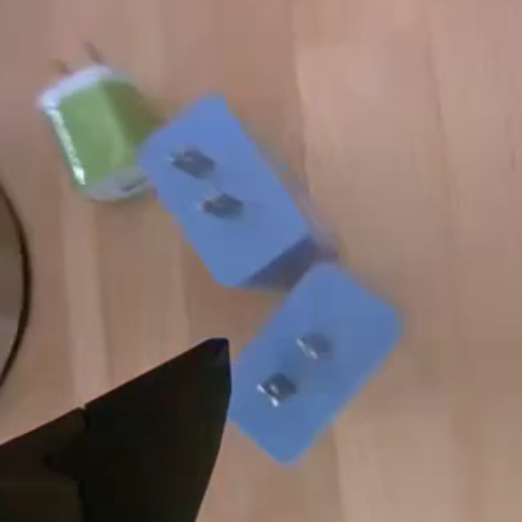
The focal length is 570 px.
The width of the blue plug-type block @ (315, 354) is 0.028 metres.
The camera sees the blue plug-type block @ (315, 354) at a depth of 0.140 metres.
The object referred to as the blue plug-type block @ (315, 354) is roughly 0.048 metres long.
